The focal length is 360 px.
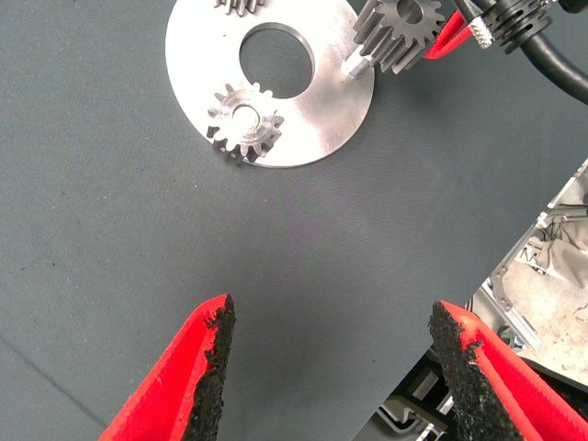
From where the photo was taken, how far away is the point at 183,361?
0.07 meters

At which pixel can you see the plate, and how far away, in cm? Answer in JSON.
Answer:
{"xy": [312, 119], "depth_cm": 23.7}

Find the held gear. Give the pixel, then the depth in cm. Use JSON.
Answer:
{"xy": [401, 28], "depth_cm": 16.6}

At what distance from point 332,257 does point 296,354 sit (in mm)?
67

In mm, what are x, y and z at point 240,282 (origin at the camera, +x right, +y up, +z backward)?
(-38, -37, -224)

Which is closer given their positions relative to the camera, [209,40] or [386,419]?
[209,40]

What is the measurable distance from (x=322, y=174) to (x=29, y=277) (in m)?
0.18

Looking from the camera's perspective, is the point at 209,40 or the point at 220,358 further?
the point at 209,40

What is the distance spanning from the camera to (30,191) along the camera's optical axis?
0.635 feet

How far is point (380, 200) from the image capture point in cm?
25.4

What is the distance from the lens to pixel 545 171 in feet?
0.97

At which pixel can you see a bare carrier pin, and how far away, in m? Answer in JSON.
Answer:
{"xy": [356, 66], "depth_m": 0.238}

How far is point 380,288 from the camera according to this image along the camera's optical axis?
25.1 centimetres

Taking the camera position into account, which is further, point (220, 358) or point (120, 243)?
point (120, 243)

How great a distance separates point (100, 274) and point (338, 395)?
0.17m

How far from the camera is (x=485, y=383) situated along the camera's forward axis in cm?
7.1

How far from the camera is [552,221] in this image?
1.24 m

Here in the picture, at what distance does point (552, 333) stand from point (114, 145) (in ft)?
5.46

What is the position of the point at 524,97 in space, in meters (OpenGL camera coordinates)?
(0.187, 0.106, -0.295)

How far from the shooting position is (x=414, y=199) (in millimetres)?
262
